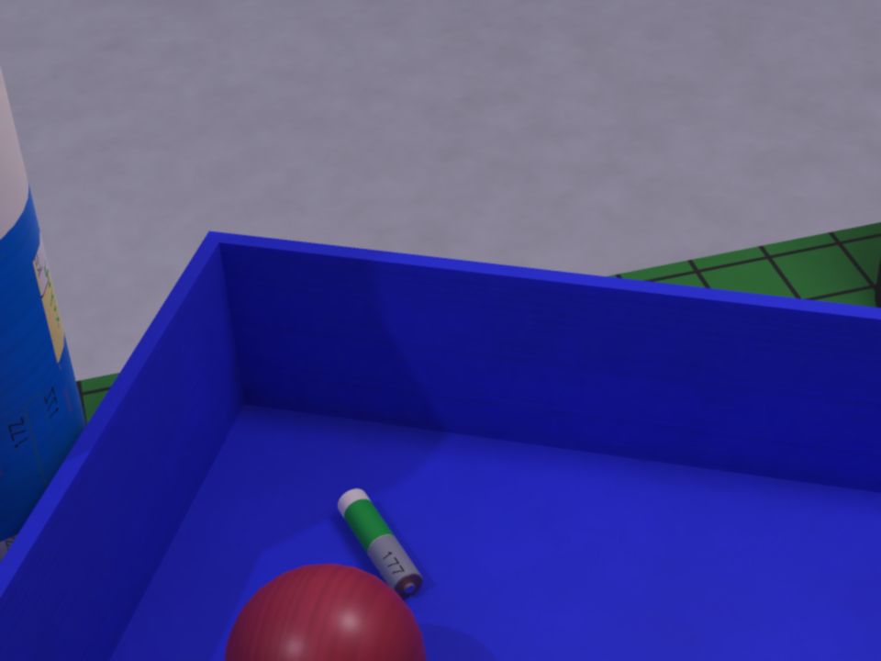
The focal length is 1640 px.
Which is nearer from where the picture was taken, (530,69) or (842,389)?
(842,389)

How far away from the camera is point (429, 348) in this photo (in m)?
0.56

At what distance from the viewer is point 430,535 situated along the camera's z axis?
541mm

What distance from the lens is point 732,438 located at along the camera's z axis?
1.800ft

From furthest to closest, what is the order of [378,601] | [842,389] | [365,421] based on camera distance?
1. [365,421]
2. [842,389]
3. [378,601]

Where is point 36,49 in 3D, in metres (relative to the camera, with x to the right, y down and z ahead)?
(-0.547, -0.381, 2.226)

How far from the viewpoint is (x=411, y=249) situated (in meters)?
1.82

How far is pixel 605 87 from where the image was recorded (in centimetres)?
207.8

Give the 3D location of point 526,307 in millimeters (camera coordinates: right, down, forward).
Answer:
(28, -8, 536)

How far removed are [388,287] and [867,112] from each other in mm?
1574

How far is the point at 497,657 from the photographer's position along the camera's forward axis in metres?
0.50

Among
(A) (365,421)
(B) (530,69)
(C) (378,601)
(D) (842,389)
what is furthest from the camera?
(B) (530,69)

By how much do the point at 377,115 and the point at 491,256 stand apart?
337mm

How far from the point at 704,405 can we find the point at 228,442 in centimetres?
16.7

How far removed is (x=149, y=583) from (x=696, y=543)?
0.18 meters

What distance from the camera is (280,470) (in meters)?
0.57

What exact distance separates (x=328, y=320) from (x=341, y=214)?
1.33 meters

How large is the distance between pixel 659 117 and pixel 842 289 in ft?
4.61

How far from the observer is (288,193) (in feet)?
6.30

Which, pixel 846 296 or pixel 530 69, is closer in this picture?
pixel 846 296

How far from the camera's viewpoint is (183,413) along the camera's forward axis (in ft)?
1.77

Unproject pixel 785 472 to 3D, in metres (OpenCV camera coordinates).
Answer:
(0.116, 0.048, 0.552)

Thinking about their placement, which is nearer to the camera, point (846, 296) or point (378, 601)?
point (378, 601)
